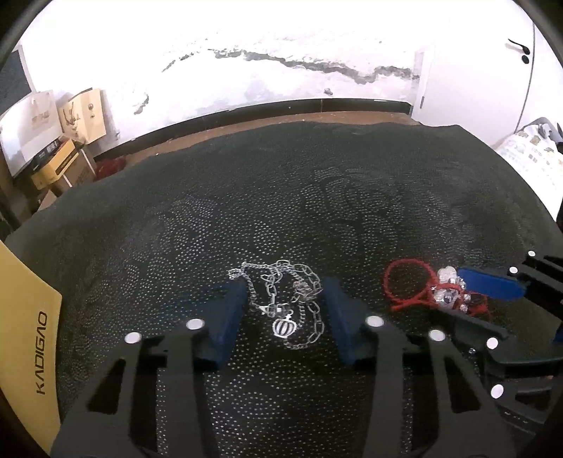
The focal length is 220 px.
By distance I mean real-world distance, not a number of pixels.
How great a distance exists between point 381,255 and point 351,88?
1.540m

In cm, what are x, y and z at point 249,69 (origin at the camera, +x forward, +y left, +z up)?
(102.2, 20.1, 94.7)

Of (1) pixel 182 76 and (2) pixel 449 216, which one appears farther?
(1) pixel 182 76

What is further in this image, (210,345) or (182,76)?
(182,76)

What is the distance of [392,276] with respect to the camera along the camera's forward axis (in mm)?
125

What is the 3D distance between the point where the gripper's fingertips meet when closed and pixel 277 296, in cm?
1.1

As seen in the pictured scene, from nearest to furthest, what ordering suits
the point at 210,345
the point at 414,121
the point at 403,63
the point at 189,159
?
1. the point at 210,345
2. the point at 189,159
3. the point at 403,63
4. the point at 414,121

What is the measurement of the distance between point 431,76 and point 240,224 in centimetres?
178.3

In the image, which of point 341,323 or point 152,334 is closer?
point 341,323

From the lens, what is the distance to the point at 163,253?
14.1cm

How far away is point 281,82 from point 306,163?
1.264 metres

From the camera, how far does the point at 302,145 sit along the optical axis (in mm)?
222

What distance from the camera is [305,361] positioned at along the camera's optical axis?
0.097 meters

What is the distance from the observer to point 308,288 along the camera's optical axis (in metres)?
0.123

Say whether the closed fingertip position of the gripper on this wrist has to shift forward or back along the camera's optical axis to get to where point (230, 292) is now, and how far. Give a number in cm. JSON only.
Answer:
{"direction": "back", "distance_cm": 2.3}

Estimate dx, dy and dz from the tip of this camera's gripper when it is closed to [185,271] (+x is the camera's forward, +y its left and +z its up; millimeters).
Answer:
(1, 65, 5)

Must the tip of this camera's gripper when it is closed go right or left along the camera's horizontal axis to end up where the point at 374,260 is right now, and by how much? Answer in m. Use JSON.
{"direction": "right", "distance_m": 0.061}

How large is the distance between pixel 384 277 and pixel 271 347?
3.19 inches

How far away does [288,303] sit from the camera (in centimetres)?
11.8

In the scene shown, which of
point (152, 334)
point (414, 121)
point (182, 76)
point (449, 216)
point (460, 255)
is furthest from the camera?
point (414, 121)

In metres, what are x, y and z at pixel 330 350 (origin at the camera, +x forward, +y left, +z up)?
(0.100, -0.025, -0.065)

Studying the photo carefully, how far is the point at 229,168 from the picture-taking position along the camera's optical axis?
0.658 ft

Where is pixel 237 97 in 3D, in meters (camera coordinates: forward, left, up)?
(1.145, 0.286, 0.812)

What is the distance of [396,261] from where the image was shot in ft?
0.428

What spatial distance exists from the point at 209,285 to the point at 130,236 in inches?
3.75

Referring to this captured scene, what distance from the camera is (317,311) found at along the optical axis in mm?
113

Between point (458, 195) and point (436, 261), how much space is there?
105mm
